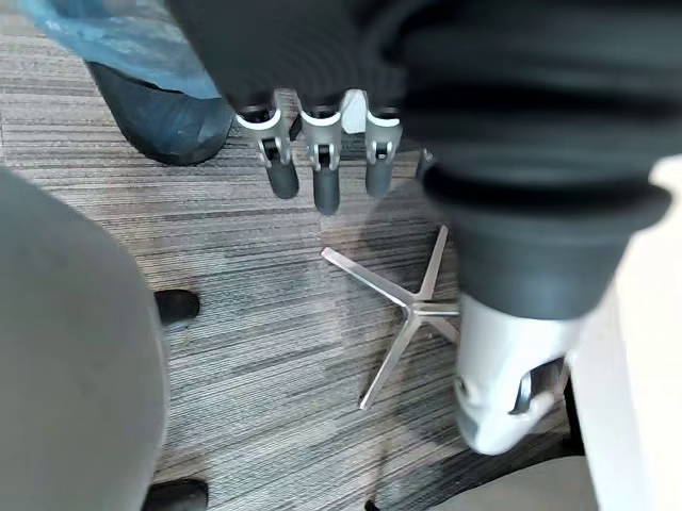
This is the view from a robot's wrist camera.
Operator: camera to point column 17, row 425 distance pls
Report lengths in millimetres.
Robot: 91mm
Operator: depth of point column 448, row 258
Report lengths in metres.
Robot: 0.792m
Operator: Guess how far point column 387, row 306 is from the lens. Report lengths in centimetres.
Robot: 71.8cm
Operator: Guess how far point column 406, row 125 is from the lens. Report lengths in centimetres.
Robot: 6.3cm
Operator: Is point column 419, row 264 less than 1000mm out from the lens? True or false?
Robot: true
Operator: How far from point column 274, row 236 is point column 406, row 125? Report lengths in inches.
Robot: 22.9in
